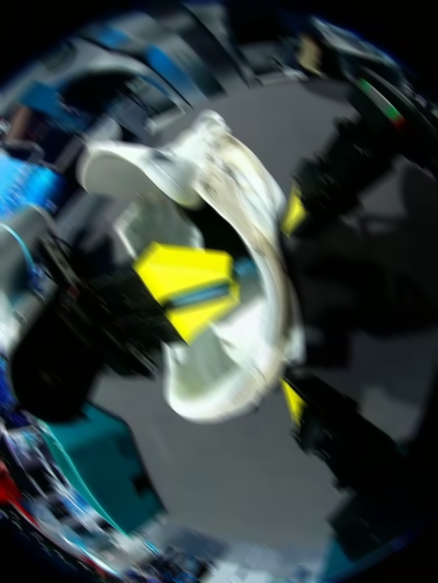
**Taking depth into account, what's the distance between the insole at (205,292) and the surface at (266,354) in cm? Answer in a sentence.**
The vector from the insole at (205,292) to the surface at (266,354) has a length of 4.3 cm.

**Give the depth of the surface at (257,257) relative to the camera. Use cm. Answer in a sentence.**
The distance between the camera and the surface at (257,257) comes out to 9.6 cm.

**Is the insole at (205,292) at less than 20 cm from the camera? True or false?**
true

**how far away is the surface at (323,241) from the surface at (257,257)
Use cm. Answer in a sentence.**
The straight-line distance between the surface at (257,257) and the surface at (323,241) is 10.6 cm.

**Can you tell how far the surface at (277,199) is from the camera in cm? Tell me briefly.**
The surface at (277,199) sits 16.4 cm from the camera.

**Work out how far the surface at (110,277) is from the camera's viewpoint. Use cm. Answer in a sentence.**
From where the picture was taken, the surface at (110,277) is about 8.5 cm away.

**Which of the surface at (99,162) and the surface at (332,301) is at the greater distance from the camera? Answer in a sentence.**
Between the surface at (99,162) and the surface at (332,301), the more distant from the lens is the surface at (332,301).

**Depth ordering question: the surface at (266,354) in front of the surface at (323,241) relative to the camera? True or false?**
true

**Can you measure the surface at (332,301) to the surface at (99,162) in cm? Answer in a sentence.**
A straight line from the surface at (332,301) to the surface at (99,162) would be 19.7 cm long.

